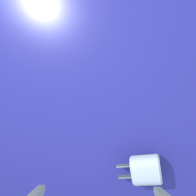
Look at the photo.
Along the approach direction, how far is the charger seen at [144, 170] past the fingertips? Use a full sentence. The forward distance from the fingertips along the gripper's pointing direction to the charger seen at [144, 170] is 0.056 metres.
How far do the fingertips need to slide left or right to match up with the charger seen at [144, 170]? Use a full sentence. The lateral offset of the charger seen at [144, 170] from the gripper fingertips is 0.046 metres right.
